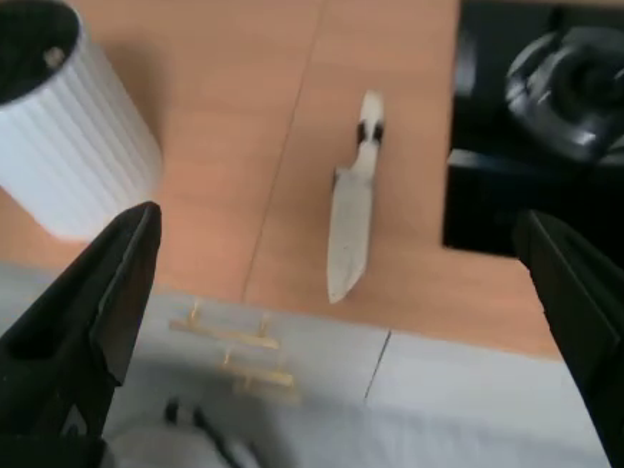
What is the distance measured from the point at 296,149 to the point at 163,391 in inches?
34.07

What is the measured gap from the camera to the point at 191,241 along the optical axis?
497 millimetres

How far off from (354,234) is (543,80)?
30.5cm

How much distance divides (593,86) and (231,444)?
1018 millimetres

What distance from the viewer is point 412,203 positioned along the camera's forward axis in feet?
1.658

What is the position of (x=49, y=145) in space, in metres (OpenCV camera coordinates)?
(-0.214, -0.072, 0.376)

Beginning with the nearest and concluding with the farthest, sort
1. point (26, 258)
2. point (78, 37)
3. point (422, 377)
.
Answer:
point (78, 37)
point (26, 258)
point (422, 377)

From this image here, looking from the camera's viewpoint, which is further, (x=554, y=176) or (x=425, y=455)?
(x=425, y=455)

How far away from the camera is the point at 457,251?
0.478 meters

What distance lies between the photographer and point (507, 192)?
1.658 ft

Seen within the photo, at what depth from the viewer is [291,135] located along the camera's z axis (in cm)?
55.8

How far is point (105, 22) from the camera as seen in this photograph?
26.51 inches

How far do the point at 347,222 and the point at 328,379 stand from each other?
1.508 ft

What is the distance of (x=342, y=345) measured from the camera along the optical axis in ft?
1.833

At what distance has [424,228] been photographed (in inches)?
19.34

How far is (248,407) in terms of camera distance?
44.98 inches

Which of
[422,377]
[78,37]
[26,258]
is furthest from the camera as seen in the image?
[422,377]

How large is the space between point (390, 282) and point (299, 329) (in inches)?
4.70

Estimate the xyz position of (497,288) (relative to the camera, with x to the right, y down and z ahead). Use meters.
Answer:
(0.180, 0.053, 0.458)

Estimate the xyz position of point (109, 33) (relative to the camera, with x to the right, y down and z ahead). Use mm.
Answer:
(-290, -287, 660)

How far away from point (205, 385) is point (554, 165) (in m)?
0.948

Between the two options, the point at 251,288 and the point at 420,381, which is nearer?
the point at 251,288
